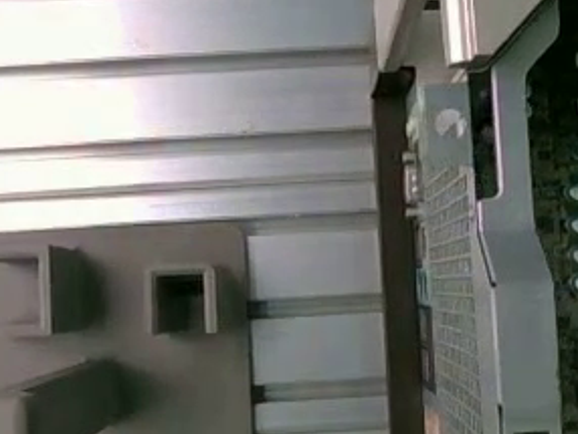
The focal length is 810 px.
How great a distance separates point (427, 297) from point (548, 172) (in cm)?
8.7

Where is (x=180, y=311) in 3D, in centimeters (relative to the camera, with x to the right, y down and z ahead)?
(-4.9, 4.3, 36.5)

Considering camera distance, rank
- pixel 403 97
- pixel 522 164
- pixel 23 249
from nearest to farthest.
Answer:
1. pixel 522 164
2. pixel 23 249
3. pixel 403 97

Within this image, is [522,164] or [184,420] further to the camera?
[184,420]

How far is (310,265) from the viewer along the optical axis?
1.253ft

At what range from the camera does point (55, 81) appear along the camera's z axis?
0.393 meters

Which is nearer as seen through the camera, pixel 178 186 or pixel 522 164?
pixel 522 164

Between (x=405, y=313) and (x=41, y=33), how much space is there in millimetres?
219

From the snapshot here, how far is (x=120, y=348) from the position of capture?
375mm

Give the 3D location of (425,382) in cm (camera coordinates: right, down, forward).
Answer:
(6.0, 7.3, 34.8)

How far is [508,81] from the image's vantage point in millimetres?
230

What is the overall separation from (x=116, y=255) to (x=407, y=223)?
0.137 metres

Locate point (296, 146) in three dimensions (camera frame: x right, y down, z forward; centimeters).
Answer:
(0.4, -3.4, 38.7)

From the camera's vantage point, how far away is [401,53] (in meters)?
0.308

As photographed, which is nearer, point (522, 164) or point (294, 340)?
point (522, 164)

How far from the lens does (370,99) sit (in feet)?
1.221

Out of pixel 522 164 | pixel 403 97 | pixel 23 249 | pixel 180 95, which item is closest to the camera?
pixel 522 164

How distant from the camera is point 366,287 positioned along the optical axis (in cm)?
38.0

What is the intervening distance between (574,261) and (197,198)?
0.177 metres

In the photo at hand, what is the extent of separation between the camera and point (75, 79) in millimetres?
393

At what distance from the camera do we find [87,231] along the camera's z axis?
38.3 cm

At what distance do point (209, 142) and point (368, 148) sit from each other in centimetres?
7.6

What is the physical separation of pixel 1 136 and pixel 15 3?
0.214 ft
